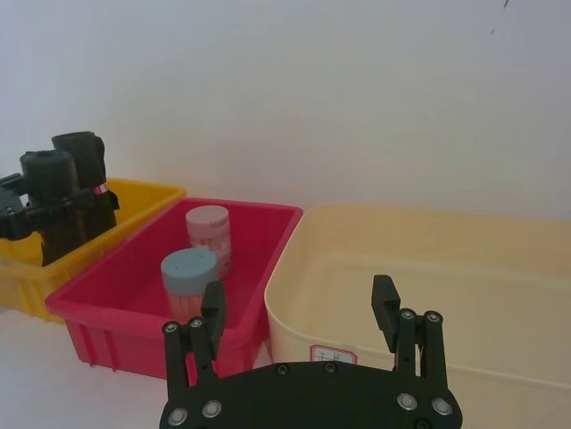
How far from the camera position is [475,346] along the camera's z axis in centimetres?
34.1

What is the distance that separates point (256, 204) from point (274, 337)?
234 mm

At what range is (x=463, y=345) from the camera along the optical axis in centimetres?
34.2

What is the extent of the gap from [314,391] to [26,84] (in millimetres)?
754

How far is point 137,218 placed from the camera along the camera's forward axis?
42.9cm

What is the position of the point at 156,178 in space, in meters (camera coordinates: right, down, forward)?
(-0.226, -0.063, 0.606)

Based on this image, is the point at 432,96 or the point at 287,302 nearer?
the point at 287,302

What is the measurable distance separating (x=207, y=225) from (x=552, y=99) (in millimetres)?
408

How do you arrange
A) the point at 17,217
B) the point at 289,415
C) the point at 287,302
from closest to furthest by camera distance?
1. the point at 289,415
2. the point at 17,217
3. the point at 287,302

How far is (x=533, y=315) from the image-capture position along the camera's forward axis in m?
0.375

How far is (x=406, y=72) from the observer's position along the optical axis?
41.9 cm

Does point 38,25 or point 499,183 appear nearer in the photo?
point 499,183

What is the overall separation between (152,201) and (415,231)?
382mm

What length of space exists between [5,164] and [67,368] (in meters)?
0.611

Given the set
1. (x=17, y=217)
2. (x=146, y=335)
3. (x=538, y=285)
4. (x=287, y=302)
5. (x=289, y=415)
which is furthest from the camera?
(x=538, y=285)

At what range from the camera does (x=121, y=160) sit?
615mm

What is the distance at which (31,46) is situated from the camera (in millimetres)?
580

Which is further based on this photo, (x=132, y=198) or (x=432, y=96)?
(x=132, y=198)

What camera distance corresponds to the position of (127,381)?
0.993 feet

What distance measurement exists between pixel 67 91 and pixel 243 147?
334 mm

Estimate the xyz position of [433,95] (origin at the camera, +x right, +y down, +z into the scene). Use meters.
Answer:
(0.176, -0.144, 0.420)

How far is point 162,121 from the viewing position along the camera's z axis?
557 mm

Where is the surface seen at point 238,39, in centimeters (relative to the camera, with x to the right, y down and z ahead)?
(-6.4, -23.2, 46.3)
